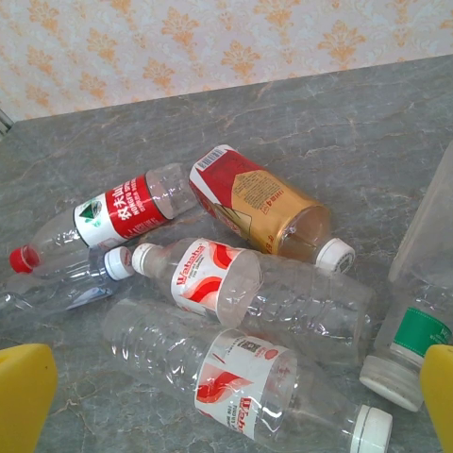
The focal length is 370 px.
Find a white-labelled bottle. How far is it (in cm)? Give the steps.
Pixel: (261, 389)
Edge pixels: (225, 425), (266, 342)
Apparent size = sqrt((266 - 225)^2 + (425 - 342)^2) = 93 px
True size ≈ 5.9 cm
Depth = focal length * true size / apparent size = 370 * 5.9 / 93 = 23.5 cm
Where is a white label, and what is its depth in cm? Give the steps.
Pixel: (240, 360)
Edge pixels: (219, 422), (252, 337)
Apparent size = sqrt((252 - 219)^2 + (422 - 337)^2) = 91 px
True size ≈ 5.9 cm
Depth = focal length * true size / apparent size = 370 * 5.9 / 91 = 24.0 cm
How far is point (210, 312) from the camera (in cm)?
29.4
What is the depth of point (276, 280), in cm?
27.8
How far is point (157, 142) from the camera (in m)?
0.54
